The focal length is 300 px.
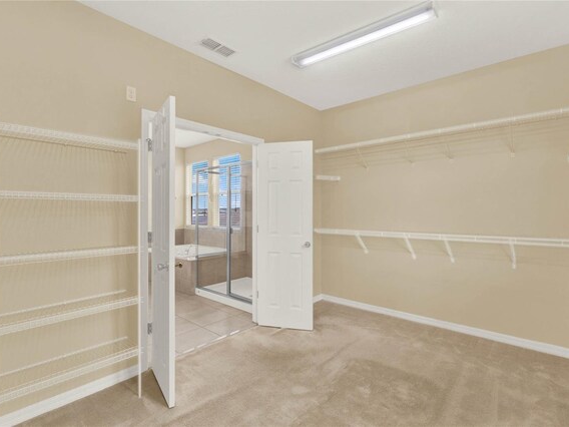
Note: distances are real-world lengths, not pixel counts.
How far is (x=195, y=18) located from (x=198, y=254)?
11.2ft

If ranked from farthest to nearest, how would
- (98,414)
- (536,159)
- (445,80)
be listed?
(445,80) → (536,159) → (98,414)

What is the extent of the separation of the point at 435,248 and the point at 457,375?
144cm

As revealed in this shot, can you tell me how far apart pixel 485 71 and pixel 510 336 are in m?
2.77

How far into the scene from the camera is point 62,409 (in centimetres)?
207

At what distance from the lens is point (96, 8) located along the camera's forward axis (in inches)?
89.8

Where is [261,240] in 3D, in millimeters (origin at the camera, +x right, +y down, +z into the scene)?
(-268, 318, 3585)

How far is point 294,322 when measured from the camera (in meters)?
3.44

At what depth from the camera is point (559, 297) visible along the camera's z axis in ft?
9.02

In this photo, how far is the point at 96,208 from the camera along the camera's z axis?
2.30 meters

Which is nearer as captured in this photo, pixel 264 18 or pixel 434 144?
pixel 264 18

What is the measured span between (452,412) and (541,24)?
10.2 ft

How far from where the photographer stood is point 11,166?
77.0 inches

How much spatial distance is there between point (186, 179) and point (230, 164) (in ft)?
9.30

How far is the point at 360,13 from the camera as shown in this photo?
2304mm

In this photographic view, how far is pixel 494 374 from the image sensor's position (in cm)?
244

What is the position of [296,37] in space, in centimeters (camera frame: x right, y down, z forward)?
(10, -155, 261)

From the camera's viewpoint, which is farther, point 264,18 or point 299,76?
point 299,76

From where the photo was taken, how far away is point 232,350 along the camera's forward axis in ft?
9.54

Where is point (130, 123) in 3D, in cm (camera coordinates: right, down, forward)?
(-126, -74, 248)

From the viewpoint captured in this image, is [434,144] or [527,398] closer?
[527,398]

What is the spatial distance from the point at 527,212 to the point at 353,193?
75.9 inches

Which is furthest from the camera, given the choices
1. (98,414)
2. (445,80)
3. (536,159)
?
(445,80)
